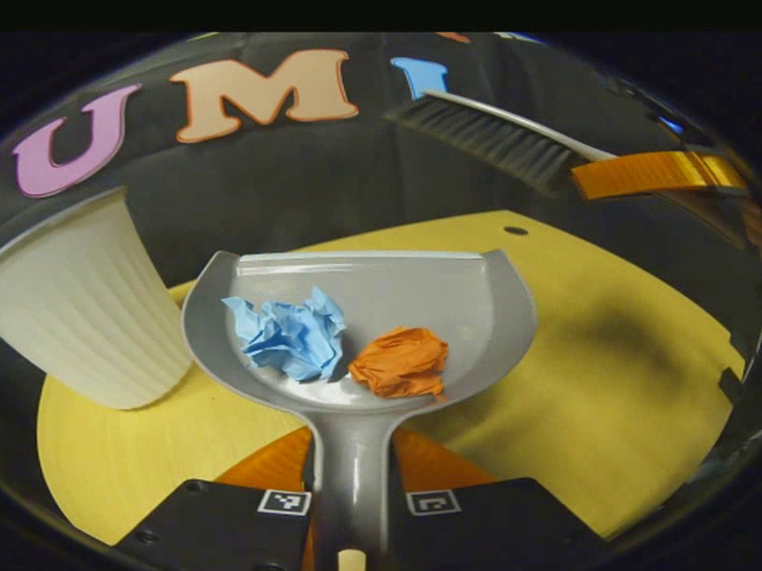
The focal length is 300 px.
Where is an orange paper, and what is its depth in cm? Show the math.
Location: (398, 365)
Edge pixels: (351, 362), (444, 362)
Apparent size = 444 − 351 = 93 px
True size ≈ 5.2 cm
Depth = focal length × true size ÷ apparent size = 300 × 5.2 ÷ 93 = 16.8 cm
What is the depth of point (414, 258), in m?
0.202
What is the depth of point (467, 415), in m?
0.216
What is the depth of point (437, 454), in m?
0.106
